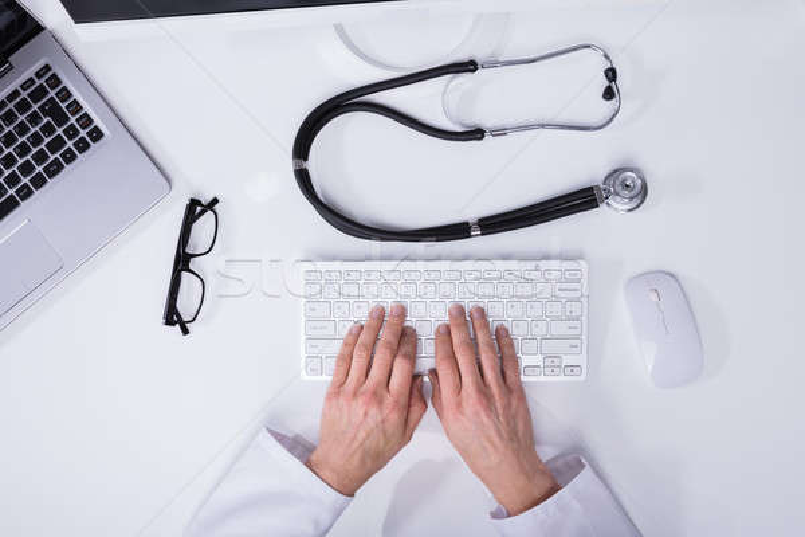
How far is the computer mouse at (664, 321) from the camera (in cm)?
67.2
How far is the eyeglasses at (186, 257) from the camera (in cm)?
70.6
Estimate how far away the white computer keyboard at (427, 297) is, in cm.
68.4
